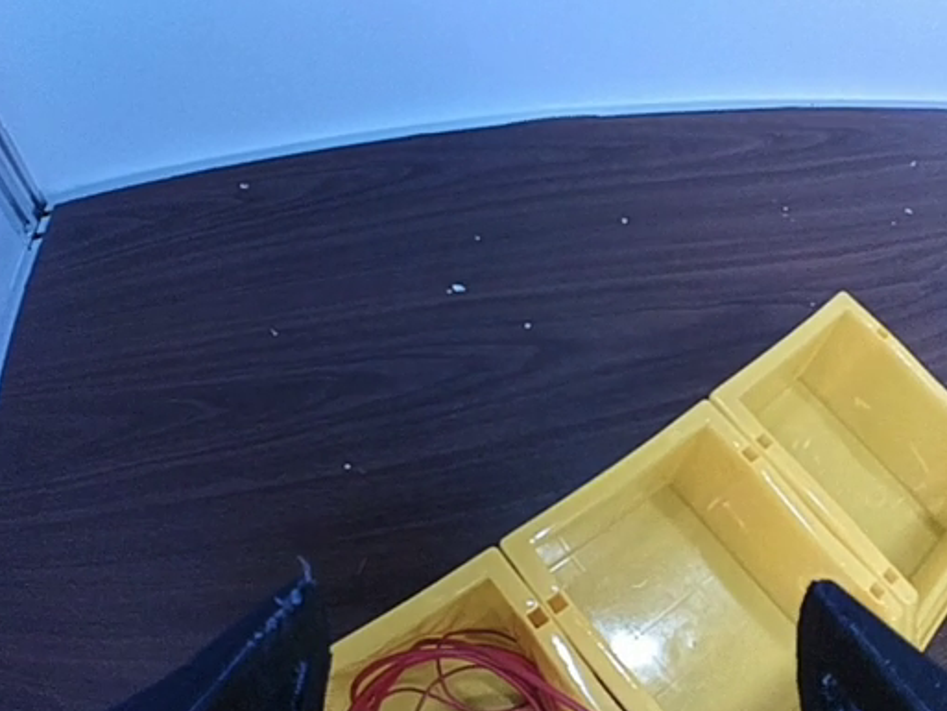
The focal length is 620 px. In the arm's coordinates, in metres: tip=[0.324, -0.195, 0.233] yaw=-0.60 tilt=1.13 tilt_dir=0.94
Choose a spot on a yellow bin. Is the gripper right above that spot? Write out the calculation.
Yellow bin: pixel (674, 567)
Spot straight below the gripper: (528, 696)
Offset right in the image ≈ 0.077 m
Offset up in the image ≈ 0.071 m
Image right, in the arm's axes = (cos(yaw), sin(yaw)) = (cos(-0.60), sin(-0.60)) = (0.825, -0.565)
Image up, in the arm's axes = (-sin(yaw), cos(yaw)) = (0.565, 0.825)
Move = offset right · image right + offset up · image up = 0.077 · (0.825, -0.565) + 0.071 · (0.565, 0.825) = (0.104, 0.015) m
Target = tip + move = (0.324, -0.195) + (0.104, 0.015) = (0.428, -0.180) m
Length of the move = √(0.104² + 0.015²) = 0.105 m
Lined up (within 0.02 m)? 0.105 ≥ 0.02, so no
